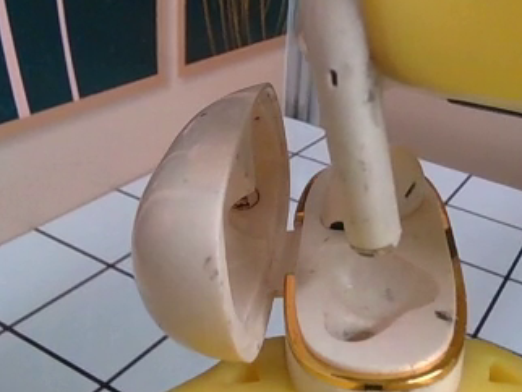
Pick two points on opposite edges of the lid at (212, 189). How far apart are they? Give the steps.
Real span ≈ 3.7 cm
Opposite edges: (202, 352), (218, 101)
Span in pixels = sqrt((218 - 202)^2 + (352 - 101)^2) = 252 px
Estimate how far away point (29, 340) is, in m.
0.468
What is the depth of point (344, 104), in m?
0.060
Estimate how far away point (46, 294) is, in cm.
51.5
